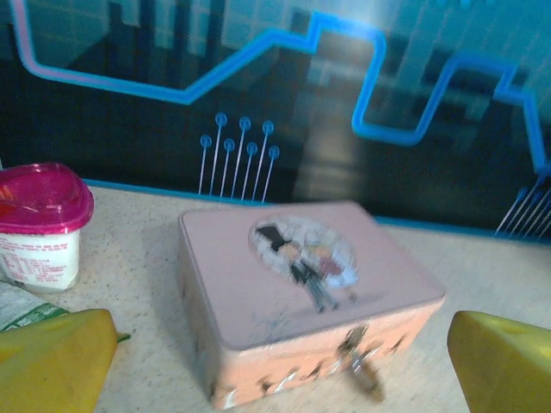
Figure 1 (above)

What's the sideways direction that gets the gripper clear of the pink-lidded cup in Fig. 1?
Right
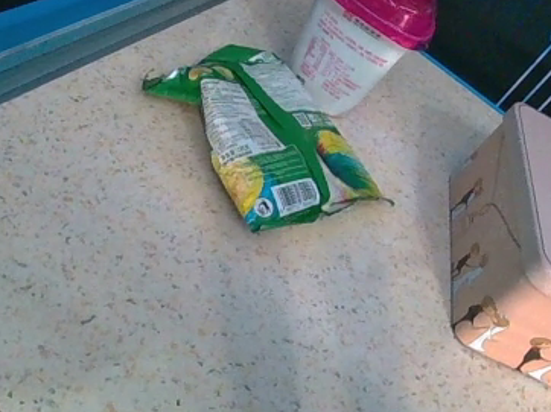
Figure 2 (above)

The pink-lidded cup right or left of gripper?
Right
